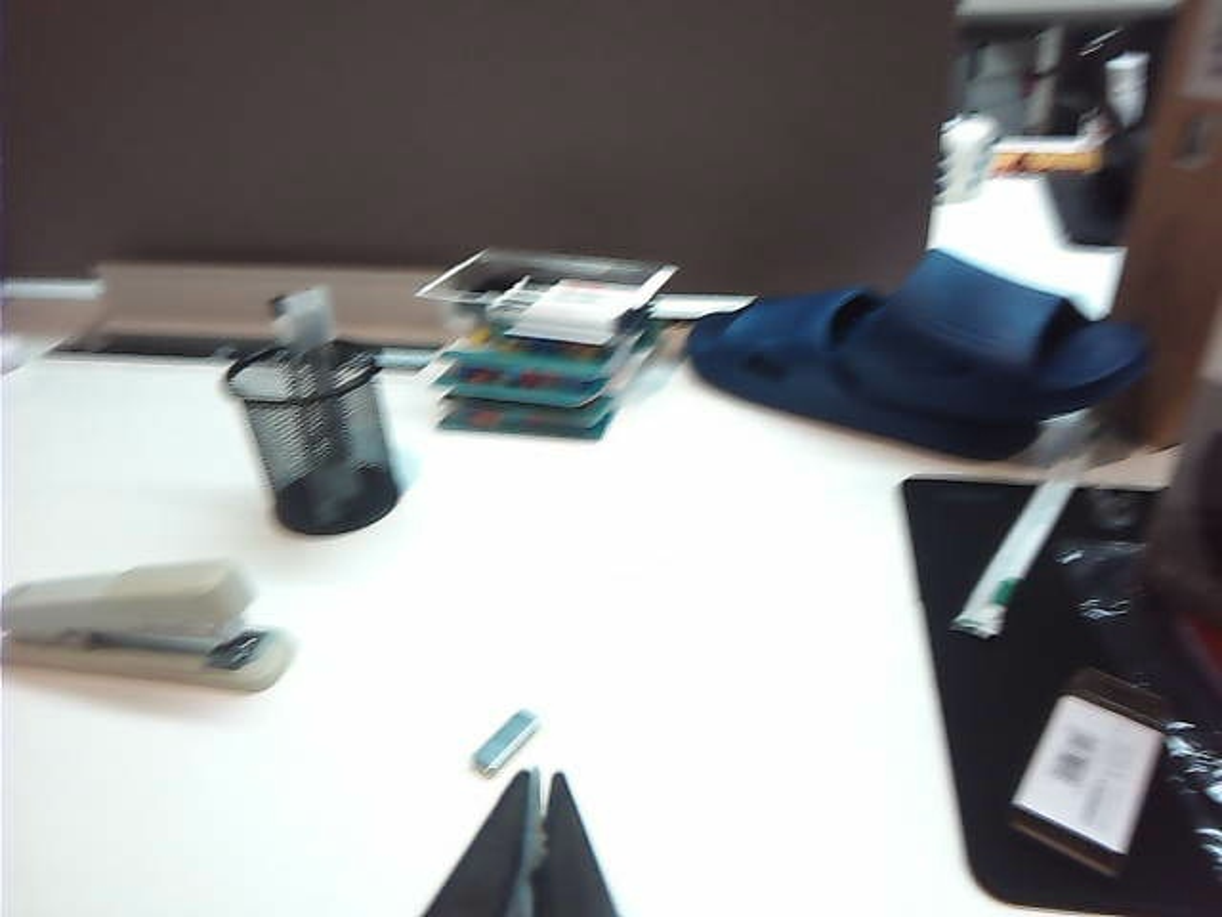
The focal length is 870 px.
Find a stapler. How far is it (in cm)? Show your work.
Position in the image: (167, 621)
Opposite edges: (141, 677), (153, 567)
Apparent size = √((153 - 141)² + (677 - 567)²) = 111 px
Physical size ≈ 5.9 cm
Distance = focal length · physical size / apparent size = 870 · 5.9 / 111 = 46.2 cm
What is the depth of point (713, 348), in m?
0.678
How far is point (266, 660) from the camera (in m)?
0.441
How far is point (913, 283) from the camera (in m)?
0.569
